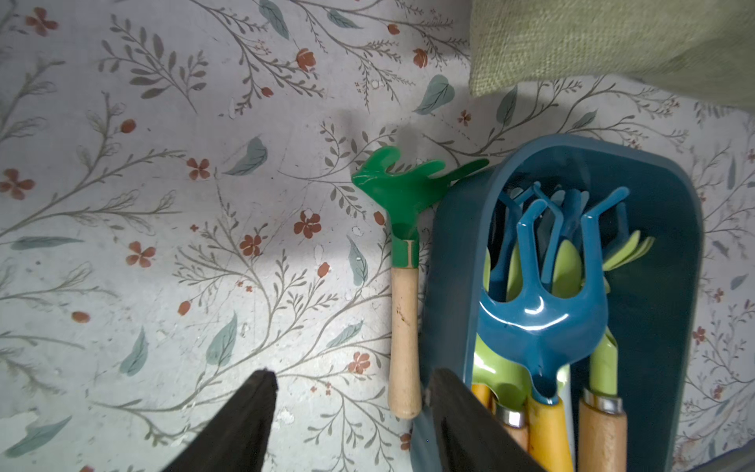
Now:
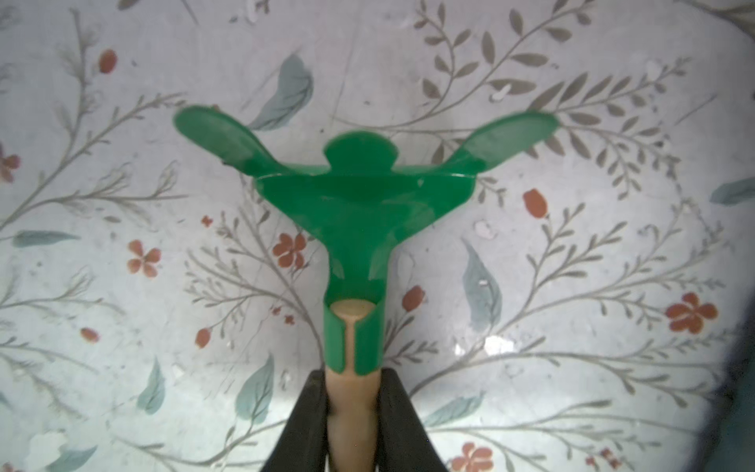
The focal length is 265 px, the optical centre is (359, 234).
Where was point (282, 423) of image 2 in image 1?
[242, 361]
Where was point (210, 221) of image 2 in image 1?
[196, 228]
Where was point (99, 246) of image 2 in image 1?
[101, 246]
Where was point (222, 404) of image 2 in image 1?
[196, 356]
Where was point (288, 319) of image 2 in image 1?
[248, 288]
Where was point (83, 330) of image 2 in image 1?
[74, 314]
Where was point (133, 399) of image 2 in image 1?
[116, 365]
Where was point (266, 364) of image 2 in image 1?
[231, 321]
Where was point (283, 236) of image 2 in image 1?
[247, 236]
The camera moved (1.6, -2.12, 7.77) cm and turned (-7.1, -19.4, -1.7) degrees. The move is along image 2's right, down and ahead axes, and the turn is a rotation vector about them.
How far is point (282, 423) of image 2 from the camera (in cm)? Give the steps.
In image 1: (242, 361)
Lens distortion: small, but non-square pixels can throw off triangulation
Depth by eye ≈ 10.5 cm
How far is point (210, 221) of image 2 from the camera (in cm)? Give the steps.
In image 1: (196, 228)
Lens distortion: small
Without the rotation = (196, 228) rotated by (7.1, 19.4, 1.7) degrees = (301, 194)
Parallax in x = 301 - 210 = 91 px
Pixels from centre = 301 - 359 = -58 px
Depth = (focal length × move right - pixels from centre × move ahead) / parallax = (265 × 1.6 - (-58) × 7.77) / 91 = (424 - (-450.66)) / 91 = 874.66 / 91 = 9.6 cm
